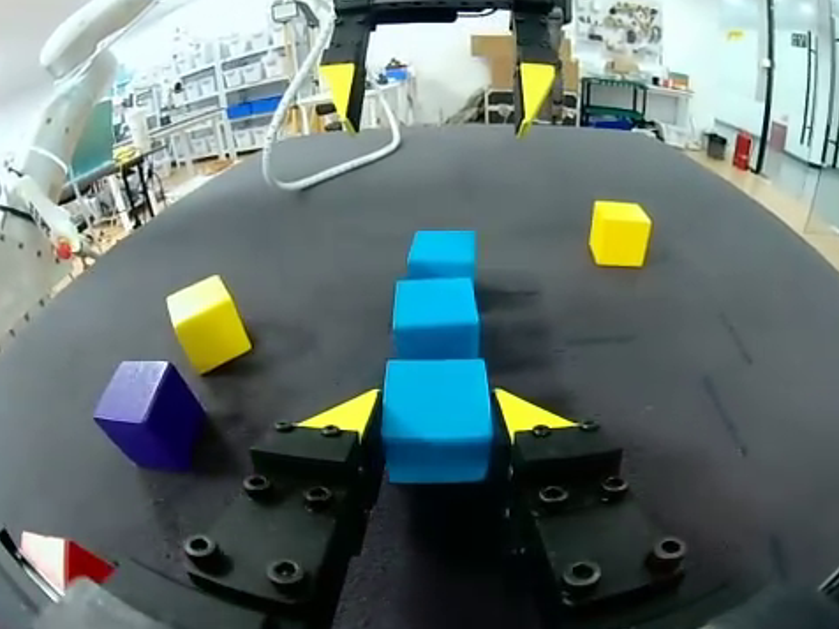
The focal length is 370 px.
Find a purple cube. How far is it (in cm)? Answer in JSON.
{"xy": [150, 413], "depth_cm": 8.4}
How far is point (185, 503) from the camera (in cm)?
8.2
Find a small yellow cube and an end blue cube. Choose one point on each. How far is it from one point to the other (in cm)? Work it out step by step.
Small yellow cube: at (205, 318), depth ≈ 13.3 cm
End blue cube: at (445, 254), depth ≈ 16.7 cm
Gap in the image plane ≈ 10.5 cm
Depth gap = 16.7 − 13.3 = 3.4 cm
Total distance = √(gap in the image plane² + depth gap²) = √(10.5² + 3.4²) = 11.0 cm
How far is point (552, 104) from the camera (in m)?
2.349
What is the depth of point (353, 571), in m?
0.073
